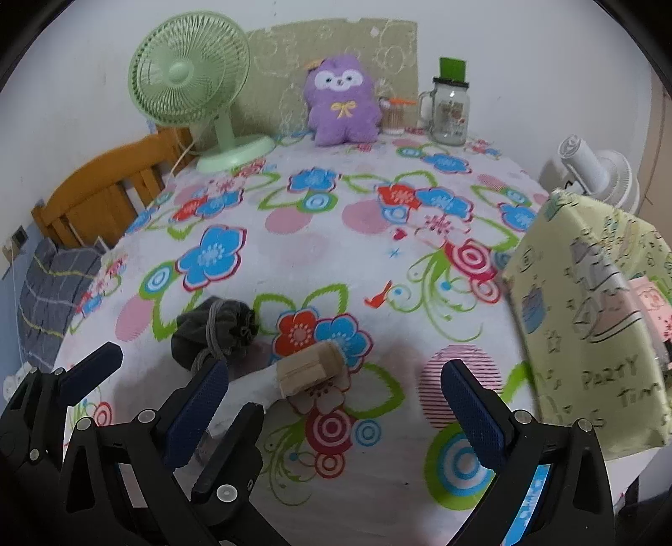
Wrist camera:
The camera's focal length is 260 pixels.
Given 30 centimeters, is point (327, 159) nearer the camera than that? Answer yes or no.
No.
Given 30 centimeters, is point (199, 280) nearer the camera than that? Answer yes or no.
Yes.
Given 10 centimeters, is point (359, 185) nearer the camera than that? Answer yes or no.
No.
